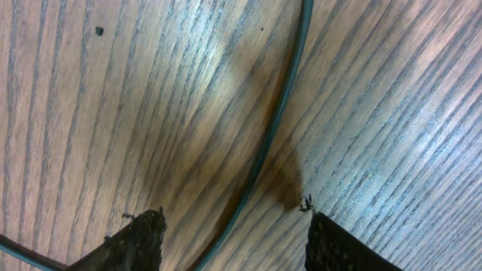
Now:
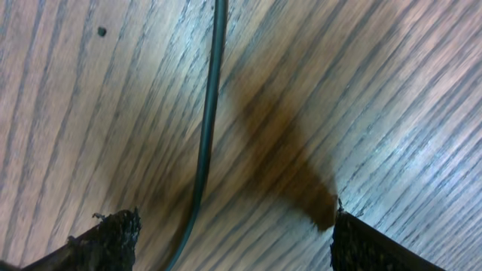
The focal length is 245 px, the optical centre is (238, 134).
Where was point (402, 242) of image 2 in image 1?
[402, 213]
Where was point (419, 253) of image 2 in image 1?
[421, 221]
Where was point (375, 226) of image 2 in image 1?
[374, 198]
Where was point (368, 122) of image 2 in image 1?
[358, 95]
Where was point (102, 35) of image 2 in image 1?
[100, 34]
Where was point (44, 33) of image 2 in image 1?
[49, 37]
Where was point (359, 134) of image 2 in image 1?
[350, 107]
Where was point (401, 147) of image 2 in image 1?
[393, 117]
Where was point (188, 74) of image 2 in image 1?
[182, 64]
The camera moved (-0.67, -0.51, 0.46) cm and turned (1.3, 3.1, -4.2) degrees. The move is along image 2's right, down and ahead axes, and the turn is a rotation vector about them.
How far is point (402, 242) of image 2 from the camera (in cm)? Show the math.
Same point in image 1: (402, 213)
Lens distortion: small
With the camera's turn undone = (402, 213) rotated by (-1.3, -3.1, 4.2) degrees = (379, 228)
Disparity in x = 379 − 402 = -23 px
Pixels from centre = 379 − 238 = 141 px
Depth = (focal length × move right − pixels from centre × move ahead) / disparity = (245 × (-0.67) − 141 × 0.46) / (-23) = (-164.15 − 64.86) / (-23) = -229.01 / (-23) = 10.0 cm
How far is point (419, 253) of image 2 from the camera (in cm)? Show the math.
Same point in image 1: (421, 221)
Lens distortion: small
With the camera's turn undone = (421, 221) rotated by (-1.3, -3.1, 4.2) degrees = (396, 236)
Disparity in x = 396 − 419 = -23 px
Pixels from centre = 396 − 238 = 158 px
Depth = (focal length × move right − pixels from centre × move ahead) / disparity = (245 × (-0.67) − 158 × 0.46) / (-23) = (-164.15 − 72.68) / (-23) = -236.83 / (-23) = 10.3 cm
